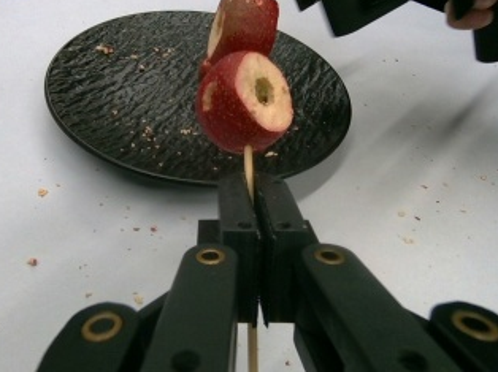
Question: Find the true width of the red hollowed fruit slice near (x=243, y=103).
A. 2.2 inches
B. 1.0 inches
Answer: B. 1.0 inches

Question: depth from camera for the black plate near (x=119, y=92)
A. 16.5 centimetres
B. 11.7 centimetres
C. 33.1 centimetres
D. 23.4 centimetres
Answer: D. 23.4 centimetres

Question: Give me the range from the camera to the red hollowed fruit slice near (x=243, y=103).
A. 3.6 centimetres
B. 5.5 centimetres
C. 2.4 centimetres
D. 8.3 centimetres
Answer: D. 8.3 centimetres

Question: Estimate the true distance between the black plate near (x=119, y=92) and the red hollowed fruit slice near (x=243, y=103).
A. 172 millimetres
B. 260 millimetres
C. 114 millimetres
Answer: A. 172 millimetres

